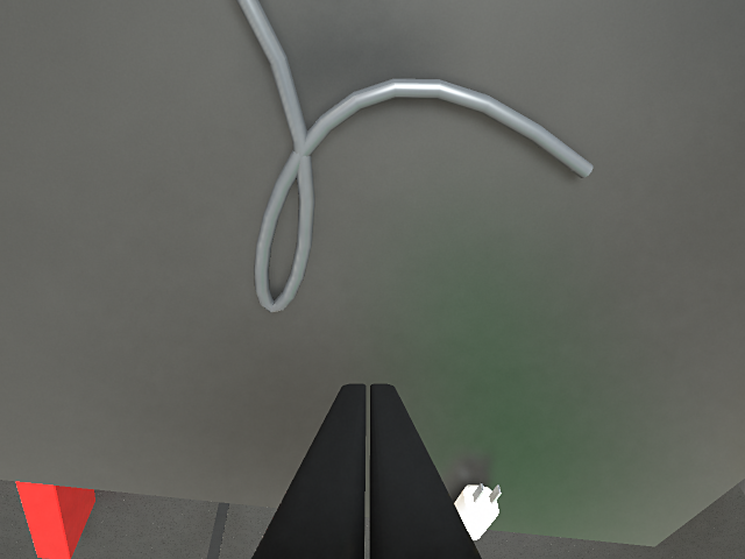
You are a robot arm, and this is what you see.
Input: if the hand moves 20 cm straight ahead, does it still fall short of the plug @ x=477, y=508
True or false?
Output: False.
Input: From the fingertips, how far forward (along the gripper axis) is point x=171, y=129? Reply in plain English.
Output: Looks like 11.2 cm.
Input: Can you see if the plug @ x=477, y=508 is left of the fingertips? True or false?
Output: False.
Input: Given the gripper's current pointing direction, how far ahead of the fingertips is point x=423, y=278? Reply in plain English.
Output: Around 11.6 cm forward.
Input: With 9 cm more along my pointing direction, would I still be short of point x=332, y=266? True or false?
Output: True.
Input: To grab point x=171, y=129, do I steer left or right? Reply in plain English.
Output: Left.
